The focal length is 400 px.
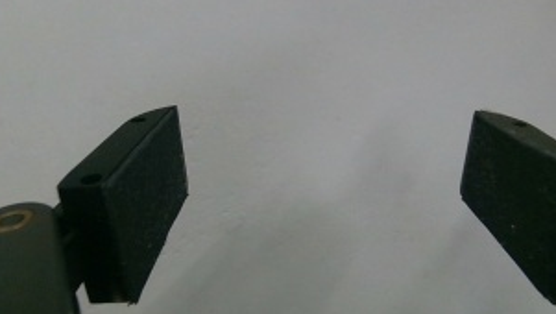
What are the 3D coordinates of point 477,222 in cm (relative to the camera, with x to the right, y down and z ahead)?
(6.9, 2.3, 13.5)

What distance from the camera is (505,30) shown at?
0.171 meters

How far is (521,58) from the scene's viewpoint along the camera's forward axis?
0.539 ft

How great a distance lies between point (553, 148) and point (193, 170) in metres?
0.112

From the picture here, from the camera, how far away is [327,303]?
0.414 ft

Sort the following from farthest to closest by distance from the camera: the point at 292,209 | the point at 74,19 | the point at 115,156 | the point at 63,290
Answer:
1. the point at 74,19
2. the point at 292,209
3. the point at 115,156
4. the point at 63,290

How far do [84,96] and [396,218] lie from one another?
131 mm

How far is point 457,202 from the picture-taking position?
0.454ft

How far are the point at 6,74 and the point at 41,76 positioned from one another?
1.5 centimetres

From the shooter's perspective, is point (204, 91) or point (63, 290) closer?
point (63, 290)

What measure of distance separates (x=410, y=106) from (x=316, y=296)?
0.266 ft

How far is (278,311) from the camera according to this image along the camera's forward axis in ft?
0.414

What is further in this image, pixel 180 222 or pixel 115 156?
pixel 180 222

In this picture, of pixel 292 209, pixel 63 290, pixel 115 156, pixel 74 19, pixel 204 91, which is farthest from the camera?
pixel 74 19

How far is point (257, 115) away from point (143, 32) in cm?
6.9

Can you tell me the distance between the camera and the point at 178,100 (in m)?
0.163

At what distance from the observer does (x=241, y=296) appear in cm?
12.9

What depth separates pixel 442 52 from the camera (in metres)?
0.167

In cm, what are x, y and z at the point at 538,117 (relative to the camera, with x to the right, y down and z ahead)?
(10.3, -1.6, 15.1)

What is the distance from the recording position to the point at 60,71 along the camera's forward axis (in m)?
0.172

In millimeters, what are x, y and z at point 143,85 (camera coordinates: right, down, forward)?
(-55, -29, 167)

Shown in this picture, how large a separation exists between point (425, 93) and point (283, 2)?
0.255ft

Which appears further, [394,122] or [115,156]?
[394,122]
